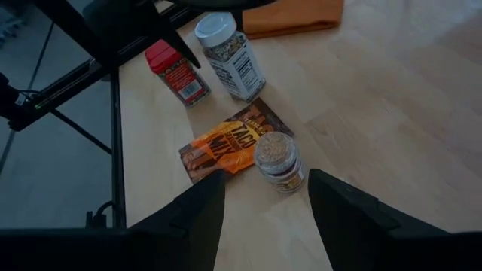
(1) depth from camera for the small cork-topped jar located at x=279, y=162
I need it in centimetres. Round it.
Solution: 20 centimetres
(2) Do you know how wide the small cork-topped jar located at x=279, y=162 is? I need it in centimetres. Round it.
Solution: 4 centimetres
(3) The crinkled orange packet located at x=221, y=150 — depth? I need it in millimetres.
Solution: 283 millimetres
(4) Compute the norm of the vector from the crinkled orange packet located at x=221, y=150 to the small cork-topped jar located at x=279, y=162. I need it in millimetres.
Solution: 96 millimetres
